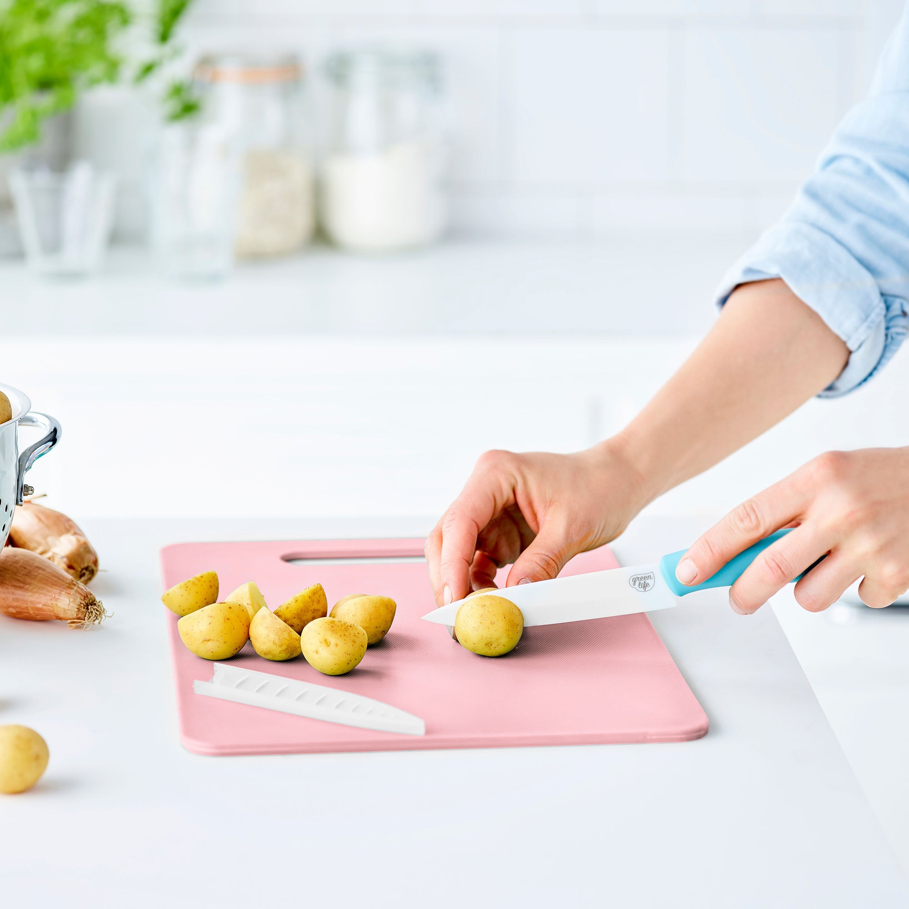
The ceramic knife @ (611, 590), the white knife sheath: bigger? Answer: The ceramic knife
teleop here, will the ceramic knife @ (611, 590) fit between the pads at 6.2 cm open? True or false? Answer: True
The white knife sheath is how far from the camera? Answer: Approximately 100.1 cm
Depth of the halved potato @ (192, 593) from the viewer? Answer: Approximately 110.8 cm
